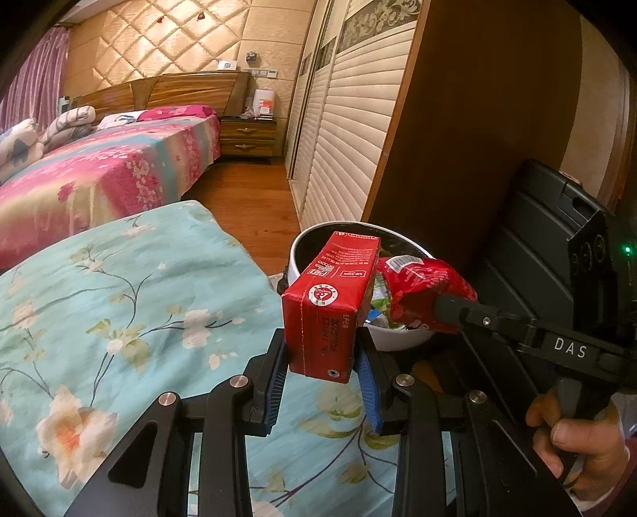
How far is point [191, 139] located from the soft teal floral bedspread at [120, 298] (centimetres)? 123.9 cm
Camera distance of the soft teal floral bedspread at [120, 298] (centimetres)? 19.7 cm
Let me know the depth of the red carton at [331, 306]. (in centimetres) 9.2 cm
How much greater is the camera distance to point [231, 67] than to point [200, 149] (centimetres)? 30.2 cm
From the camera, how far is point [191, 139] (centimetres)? 109.1 cm
